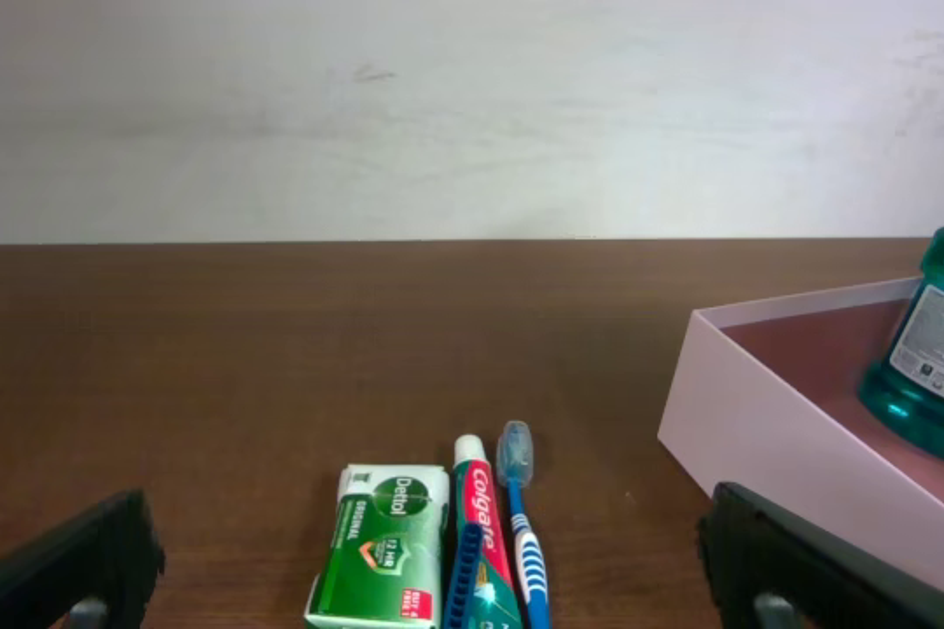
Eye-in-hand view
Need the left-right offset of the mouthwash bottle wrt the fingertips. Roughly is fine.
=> Right 29 centimeters.
